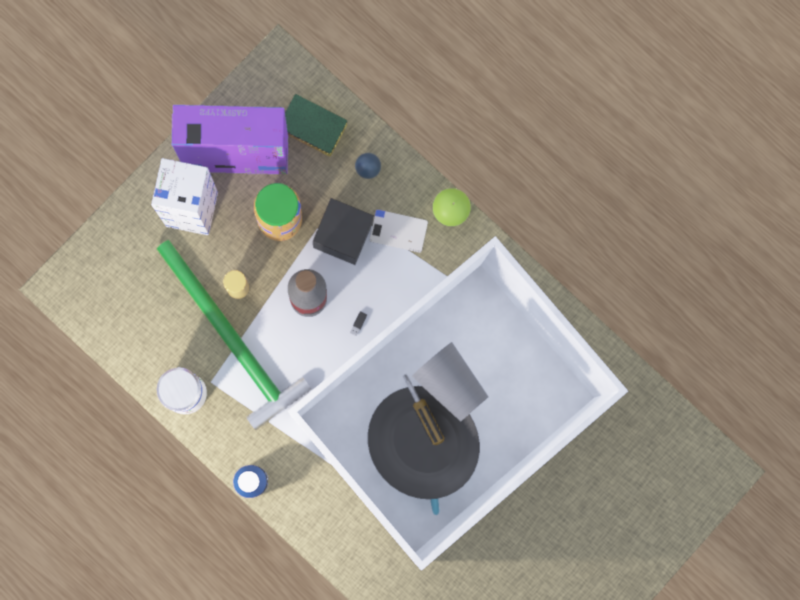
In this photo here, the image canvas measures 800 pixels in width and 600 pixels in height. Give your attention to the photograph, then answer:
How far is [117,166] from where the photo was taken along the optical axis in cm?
339.8

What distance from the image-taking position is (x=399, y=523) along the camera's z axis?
2.393 metres

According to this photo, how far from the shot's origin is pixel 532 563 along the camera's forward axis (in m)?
2.398

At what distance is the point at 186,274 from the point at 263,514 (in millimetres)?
401

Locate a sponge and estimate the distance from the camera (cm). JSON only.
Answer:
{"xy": [314, 125], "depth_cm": 243.6}

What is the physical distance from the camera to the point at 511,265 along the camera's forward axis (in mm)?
2233

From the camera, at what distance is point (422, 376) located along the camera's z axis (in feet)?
7.278

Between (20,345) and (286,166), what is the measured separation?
1.186 metres

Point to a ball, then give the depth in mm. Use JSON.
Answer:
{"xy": [368, 165], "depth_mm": 2417}

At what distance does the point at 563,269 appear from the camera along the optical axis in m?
3.415

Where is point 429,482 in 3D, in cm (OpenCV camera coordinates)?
(4.5, 28.0, 231.2)

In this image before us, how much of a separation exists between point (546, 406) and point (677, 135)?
1.242 metres

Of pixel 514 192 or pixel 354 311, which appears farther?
pixel 514 192

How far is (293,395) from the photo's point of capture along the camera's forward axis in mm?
2386

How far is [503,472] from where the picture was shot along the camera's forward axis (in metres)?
2.409

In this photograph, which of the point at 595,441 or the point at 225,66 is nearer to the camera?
the point at 595,441

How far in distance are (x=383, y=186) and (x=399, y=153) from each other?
2.40 inches

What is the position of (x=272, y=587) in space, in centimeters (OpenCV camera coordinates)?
(-28.0, 63.2, 330.7)
